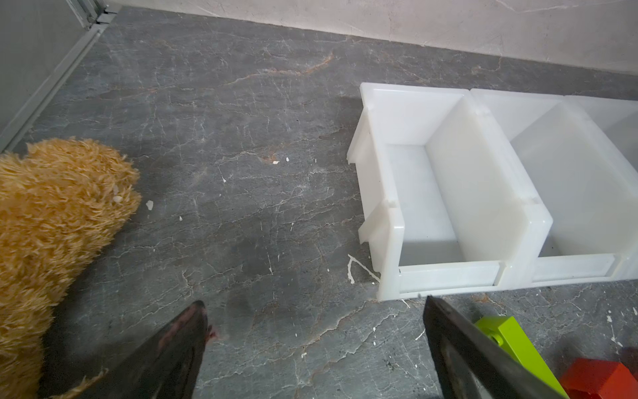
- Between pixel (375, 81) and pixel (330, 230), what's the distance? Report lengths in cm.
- 24.2 cm
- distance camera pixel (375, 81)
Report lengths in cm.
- 34.7 cm
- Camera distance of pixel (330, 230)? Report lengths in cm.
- 22.9 cm
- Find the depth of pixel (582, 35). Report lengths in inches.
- 16.5 in
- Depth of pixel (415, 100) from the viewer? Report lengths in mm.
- 229 mm
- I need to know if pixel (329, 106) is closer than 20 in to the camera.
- Yes
